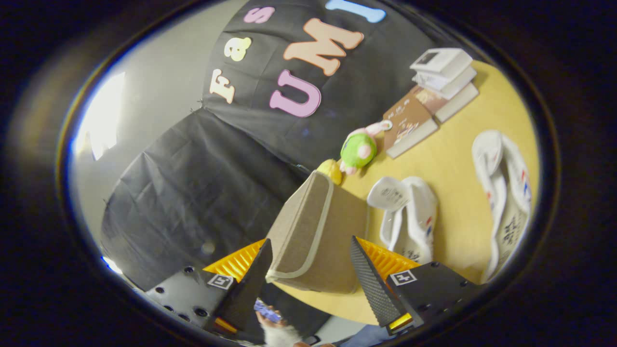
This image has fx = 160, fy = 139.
Depth estimate for the spot at pixel (x=283, y=62), please. Give it in millimeters. No need to be exact. Answer in JSON. -> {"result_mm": 659}
depth from camera for the spot at pixel (x=435, y=142)
Give it in millimeters. No need to be exact. Answer in JSON. -> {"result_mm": 274}
How far is the spot at pixel (x=210, y=106) from me, looking through this camera in millimeters? No need to be exact. Answer in JSON. -> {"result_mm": 1084}
Looking at this photo, what's the depth of the spot at pixel (x=298, y=284) in millimeters? No need to be exact. Answer in JSON. -> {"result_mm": 183}
I'd like the distance from the camera to the spot at pixel (x=235, y=157). Give it in millimeters. No need to be exact. Answer in JSON. -> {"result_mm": 1044}
Does the camera see the spot at pixel (x=403, y=122) at a greater distance than the spot at pixel (x=323, y=241)? Answer in JSON. -> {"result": true}
